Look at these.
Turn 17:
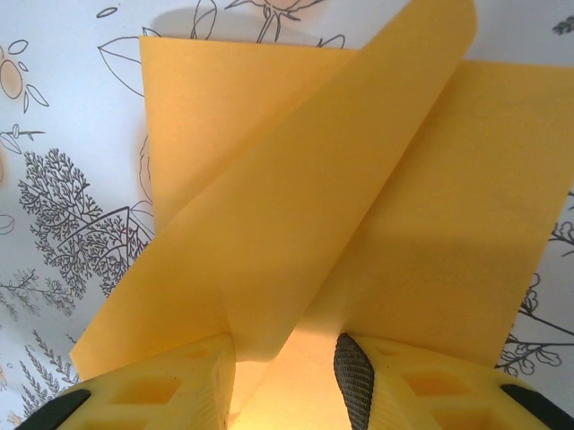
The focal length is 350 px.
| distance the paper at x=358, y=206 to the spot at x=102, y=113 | 7.9 centimetres |
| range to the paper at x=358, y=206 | 7.6 centimetres |
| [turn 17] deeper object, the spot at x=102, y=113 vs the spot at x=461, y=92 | the spot at x=102, y=113 |
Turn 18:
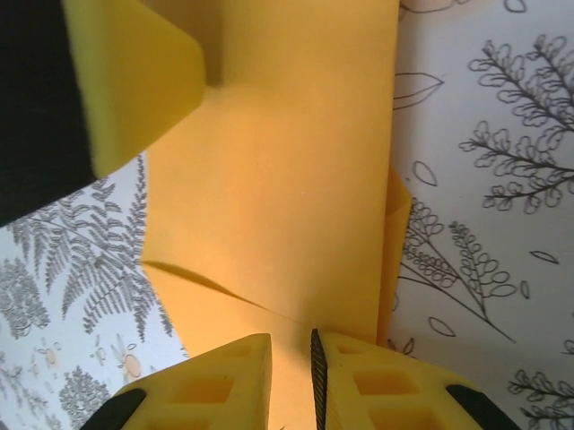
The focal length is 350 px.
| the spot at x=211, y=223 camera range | 10.3 centimetres |
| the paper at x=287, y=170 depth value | 8.8 centimetres |
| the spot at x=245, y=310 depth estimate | 10.2 centimetres |
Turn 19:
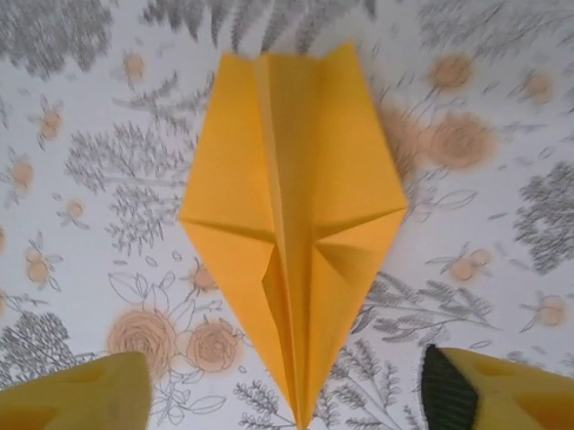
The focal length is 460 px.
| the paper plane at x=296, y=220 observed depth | 23.4 centimetres |
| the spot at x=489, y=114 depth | 24.4 centimetres |
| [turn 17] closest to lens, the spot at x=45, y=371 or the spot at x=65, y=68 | the spot at x=65, y=68 |
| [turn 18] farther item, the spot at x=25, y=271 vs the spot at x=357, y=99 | the spot at x=25, y=271 |
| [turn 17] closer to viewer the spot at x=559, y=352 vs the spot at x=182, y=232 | the spot at x=559, y=352 |
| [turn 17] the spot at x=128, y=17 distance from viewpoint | 8.7 centimetres |
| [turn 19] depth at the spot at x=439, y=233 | 24.4 centimetres |
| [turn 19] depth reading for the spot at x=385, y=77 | 25.2 centimetres |
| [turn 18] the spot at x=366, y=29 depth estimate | 7.8 centimetres |
